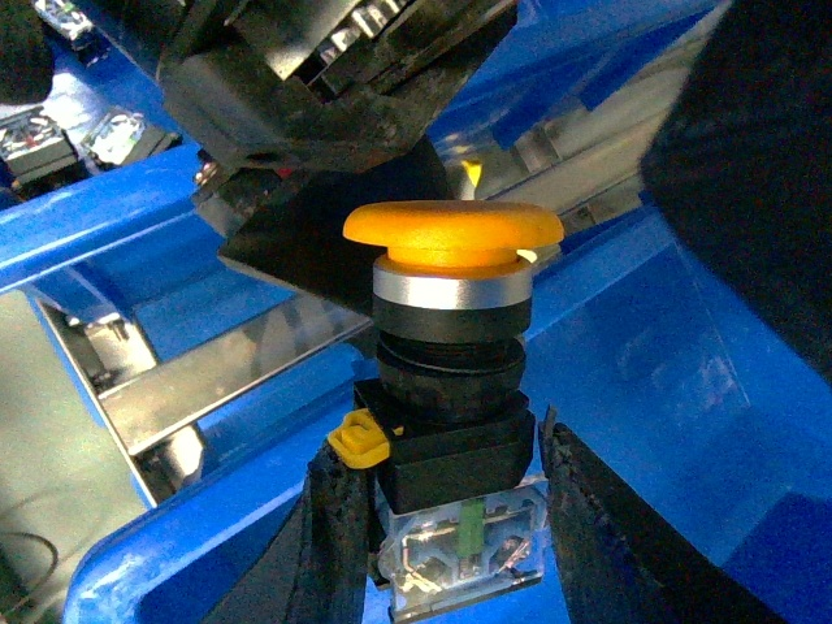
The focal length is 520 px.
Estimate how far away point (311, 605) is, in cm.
6.3
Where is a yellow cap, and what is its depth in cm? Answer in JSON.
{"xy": [443, 234], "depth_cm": 7.7}
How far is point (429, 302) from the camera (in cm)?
8.0
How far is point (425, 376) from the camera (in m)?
0.08
